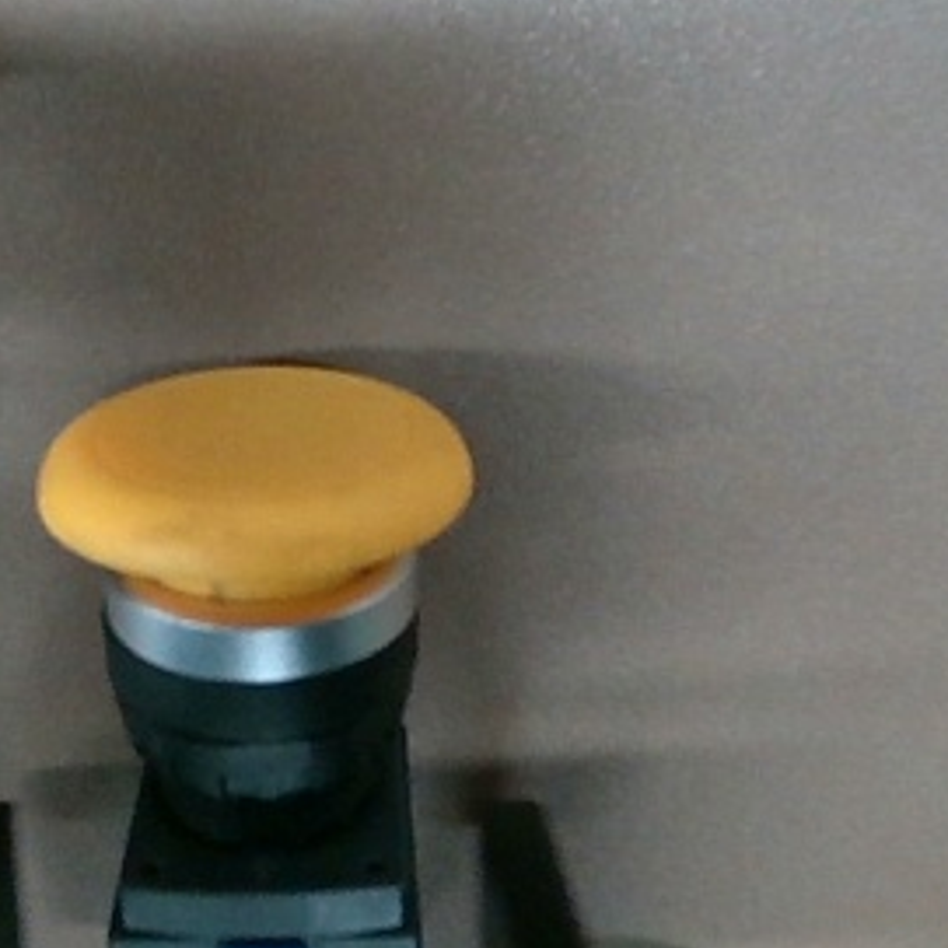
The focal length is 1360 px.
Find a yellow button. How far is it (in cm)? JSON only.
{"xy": [229, 480], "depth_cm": 11.9}
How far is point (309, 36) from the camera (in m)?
0.137
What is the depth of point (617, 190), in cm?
14.1
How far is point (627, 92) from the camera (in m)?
0.138
